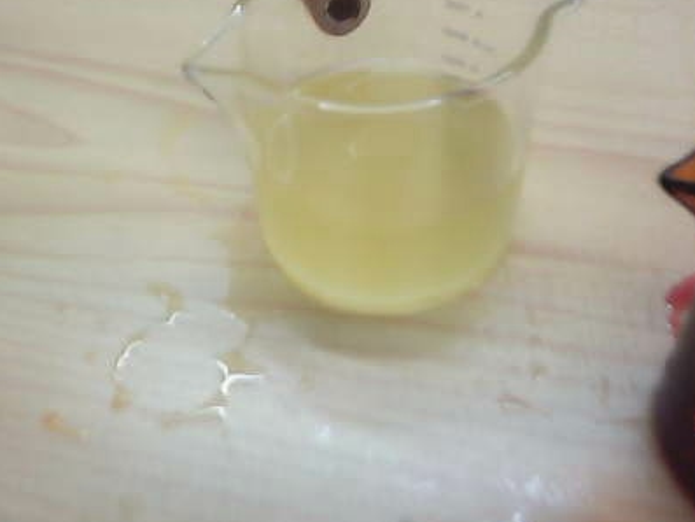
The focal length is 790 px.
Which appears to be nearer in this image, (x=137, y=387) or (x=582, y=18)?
(x=137, y=387)

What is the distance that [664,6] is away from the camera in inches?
9.59

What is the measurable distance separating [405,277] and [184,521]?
0.211 ft

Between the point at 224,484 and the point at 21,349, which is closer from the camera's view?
the point at 224,484

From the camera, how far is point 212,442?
0.15m

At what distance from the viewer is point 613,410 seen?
15.4cm

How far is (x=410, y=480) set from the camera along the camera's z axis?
0.14 m

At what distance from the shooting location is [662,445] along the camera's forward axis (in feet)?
0.49

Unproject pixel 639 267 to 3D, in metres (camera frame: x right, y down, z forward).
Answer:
(0.062, 0.001, 0.177)

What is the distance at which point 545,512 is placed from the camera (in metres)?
0.14

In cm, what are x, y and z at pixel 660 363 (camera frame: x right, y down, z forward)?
(6.0, 2.0, 16.1)

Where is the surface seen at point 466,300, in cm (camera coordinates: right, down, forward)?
(2.5, 0.8, 17.2)

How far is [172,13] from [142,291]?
4.65 inches

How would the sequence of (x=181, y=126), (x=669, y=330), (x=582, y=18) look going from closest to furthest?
(x=669, y=330) → (x=181, y=126) → (x=582, y=18)

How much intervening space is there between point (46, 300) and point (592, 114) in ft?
0.47

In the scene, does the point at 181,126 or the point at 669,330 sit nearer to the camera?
the point at 669,330

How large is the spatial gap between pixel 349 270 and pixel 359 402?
28 millimetres

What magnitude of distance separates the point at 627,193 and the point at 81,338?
129 millimetres

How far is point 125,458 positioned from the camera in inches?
5.87

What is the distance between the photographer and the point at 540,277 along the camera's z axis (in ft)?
0.58

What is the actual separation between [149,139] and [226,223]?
0.04 meters

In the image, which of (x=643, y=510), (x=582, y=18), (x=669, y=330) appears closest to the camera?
(x=643, y=510)

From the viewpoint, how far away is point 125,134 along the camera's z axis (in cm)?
21.4
